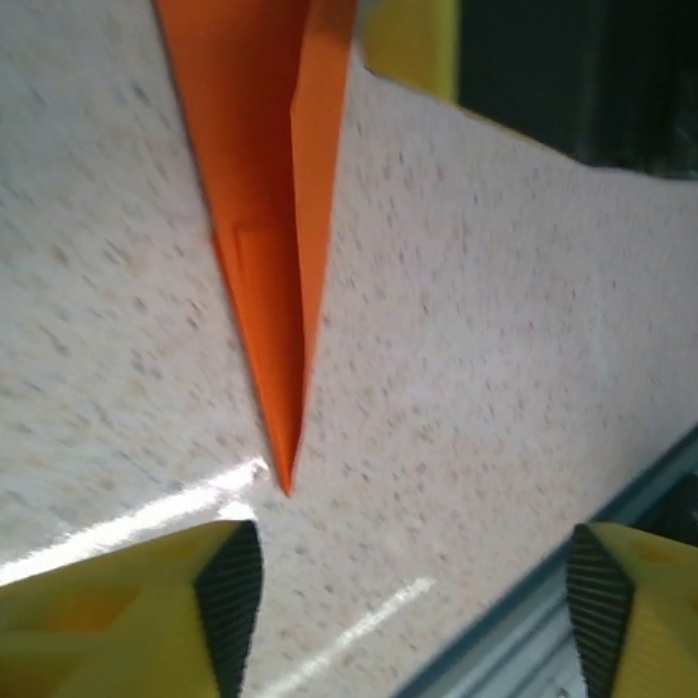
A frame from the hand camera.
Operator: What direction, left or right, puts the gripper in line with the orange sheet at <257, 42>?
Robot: left
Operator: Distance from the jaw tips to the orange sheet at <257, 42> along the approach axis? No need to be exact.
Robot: 14 cm
